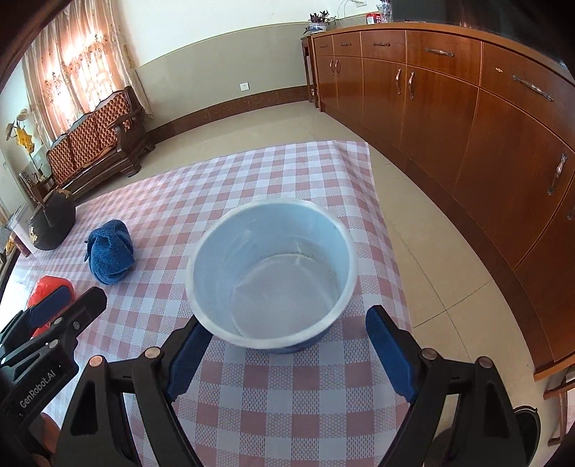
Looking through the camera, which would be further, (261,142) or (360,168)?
(261,142)

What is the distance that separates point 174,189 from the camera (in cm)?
26.8

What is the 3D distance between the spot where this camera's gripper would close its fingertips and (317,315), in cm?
1.7

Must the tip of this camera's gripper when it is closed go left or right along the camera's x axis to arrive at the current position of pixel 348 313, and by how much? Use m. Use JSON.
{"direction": "right", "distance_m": 0.035}

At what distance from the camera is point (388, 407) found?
3.44 inches

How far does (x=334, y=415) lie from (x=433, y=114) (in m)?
0.947

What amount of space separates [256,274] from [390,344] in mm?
104

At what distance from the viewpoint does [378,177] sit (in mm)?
963

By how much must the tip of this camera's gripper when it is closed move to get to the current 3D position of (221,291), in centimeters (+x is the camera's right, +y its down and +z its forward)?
(-4.3, -1.0, -0.1)

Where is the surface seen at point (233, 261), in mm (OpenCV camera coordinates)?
(-36, 9, 137)

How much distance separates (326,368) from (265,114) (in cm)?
228.8

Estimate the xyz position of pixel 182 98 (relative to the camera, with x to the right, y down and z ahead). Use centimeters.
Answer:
(-114.3, -158.8, 174.6)

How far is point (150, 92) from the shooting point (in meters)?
1.561

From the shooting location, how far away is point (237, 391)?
10.6cm

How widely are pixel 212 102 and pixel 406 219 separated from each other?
2.231m

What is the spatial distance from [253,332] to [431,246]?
2.516 feet

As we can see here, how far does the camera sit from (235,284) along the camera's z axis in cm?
14.6

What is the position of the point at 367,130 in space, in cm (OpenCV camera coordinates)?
(47.3, -71.0, 114.3)

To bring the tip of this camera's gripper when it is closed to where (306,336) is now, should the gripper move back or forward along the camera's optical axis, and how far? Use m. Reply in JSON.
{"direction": "back", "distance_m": 0.053}

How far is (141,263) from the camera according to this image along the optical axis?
0.185 m

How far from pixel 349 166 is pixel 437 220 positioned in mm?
730

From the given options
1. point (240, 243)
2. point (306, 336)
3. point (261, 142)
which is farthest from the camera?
point (261, 142)

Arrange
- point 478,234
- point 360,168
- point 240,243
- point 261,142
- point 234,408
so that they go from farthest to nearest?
point 261,142 → point 478,234 → point 360,168 → point 240,243 → point 234,408

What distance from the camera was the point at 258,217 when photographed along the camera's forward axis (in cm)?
13.2

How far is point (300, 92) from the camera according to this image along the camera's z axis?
2.005 meters

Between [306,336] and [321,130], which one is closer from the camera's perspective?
[306,336]
